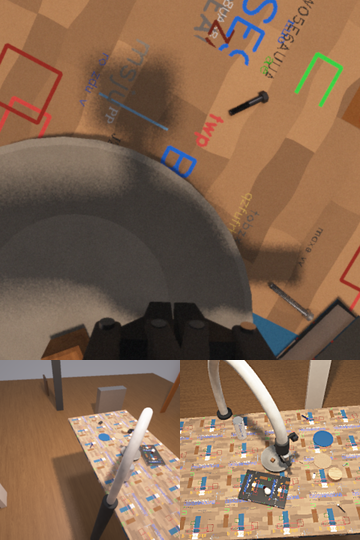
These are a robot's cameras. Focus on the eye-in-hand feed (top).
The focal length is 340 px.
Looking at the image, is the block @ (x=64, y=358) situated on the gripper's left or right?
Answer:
To line up with the block @ (x=64, y=358), the gripper must shift left.
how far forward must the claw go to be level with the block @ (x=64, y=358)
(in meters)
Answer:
To be level with the block @ (x=64, y=358), the gripper must still advance 0.020 m.
